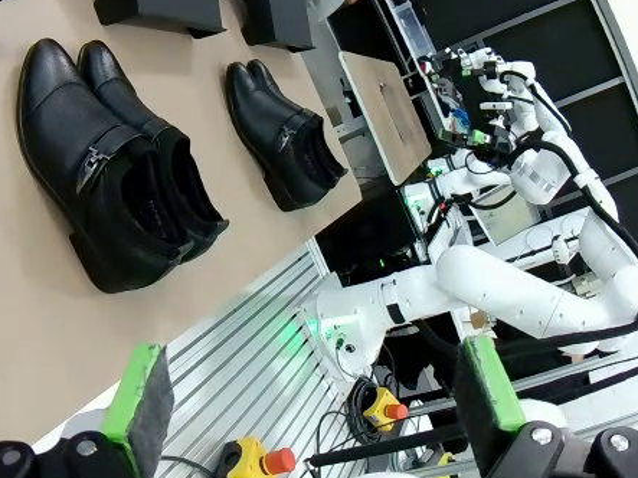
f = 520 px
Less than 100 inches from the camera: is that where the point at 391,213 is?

yes

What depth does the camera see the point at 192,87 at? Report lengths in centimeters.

around 74.8 centimeters

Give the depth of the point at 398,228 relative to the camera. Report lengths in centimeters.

around 213.4 centimeters

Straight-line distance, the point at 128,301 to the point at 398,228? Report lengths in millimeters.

around 1710 millimeters

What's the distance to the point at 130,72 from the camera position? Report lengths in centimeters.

around 62.2 centimeters

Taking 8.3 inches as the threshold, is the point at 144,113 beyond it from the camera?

yes

